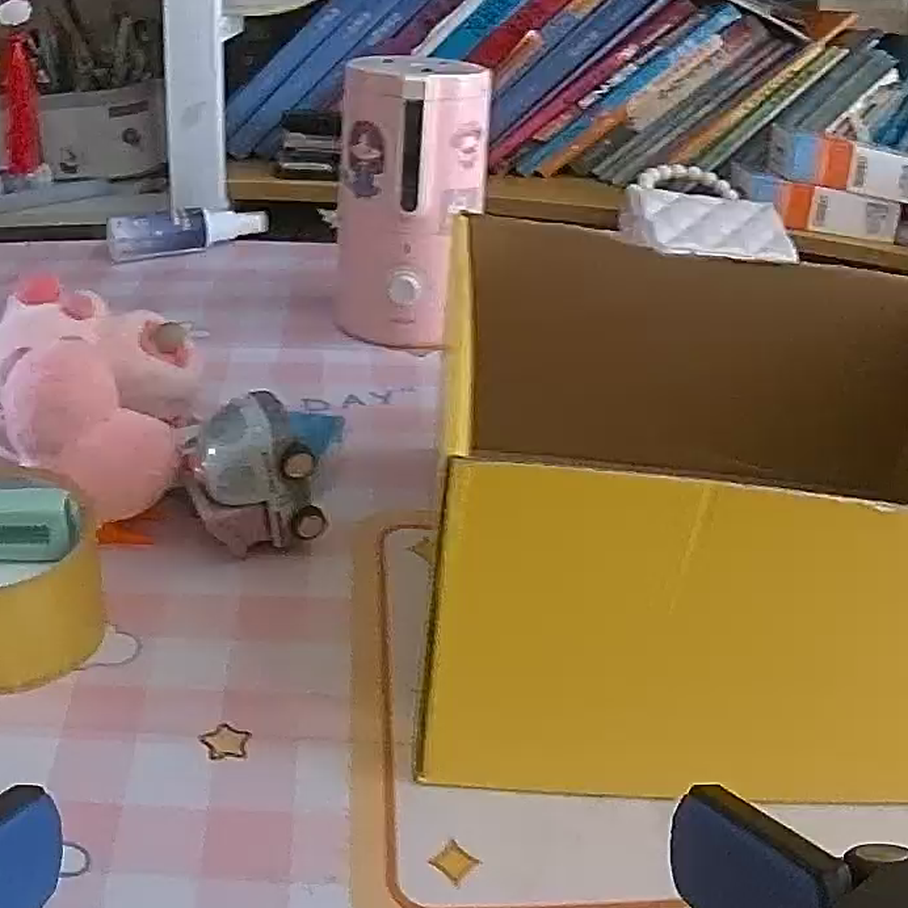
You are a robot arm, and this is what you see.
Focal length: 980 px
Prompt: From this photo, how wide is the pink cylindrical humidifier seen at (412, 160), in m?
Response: 0.081 m

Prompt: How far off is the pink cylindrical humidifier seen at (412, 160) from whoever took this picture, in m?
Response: 0.495 m

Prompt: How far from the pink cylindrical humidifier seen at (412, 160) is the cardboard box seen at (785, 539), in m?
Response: 0.344 m

